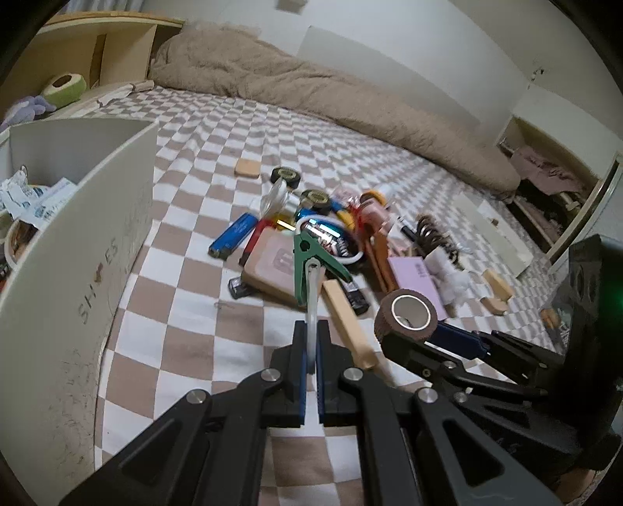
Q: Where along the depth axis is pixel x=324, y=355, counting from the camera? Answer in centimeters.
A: Around 9.2 centimetres
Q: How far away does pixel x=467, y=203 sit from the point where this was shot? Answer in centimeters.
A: Around 59.6 centimetres
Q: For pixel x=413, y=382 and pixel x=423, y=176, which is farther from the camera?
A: Pixel x=423, y=176
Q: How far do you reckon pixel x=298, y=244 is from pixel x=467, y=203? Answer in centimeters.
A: Around 69.1 centimetres
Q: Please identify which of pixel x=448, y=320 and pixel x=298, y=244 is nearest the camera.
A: Pixel x=298, y=244
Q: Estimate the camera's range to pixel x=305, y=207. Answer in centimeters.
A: Around 31.1 centimetres
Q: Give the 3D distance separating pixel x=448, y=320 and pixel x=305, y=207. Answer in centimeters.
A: Around 24.4 centimetres
